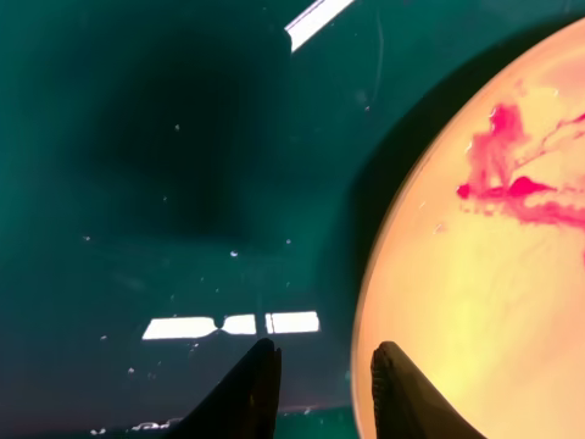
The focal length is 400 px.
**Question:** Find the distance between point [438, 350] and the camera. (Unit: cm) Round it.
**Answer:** 12 cm from the camera.

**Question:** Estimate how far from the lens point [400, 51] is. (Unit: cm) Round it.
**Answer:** That's 10 cm.

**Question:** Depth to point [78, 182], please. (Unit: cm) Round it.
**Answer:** That's 10 cm.

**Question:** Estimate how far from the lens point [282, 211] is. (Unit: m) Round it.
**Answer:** Approximately 0.11 m.

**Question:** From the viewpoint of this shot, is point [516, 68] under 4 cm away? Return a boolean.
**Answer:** false

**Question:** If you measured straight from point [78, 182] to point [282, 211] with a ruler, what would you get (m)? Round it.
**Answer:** About 0.05 m.

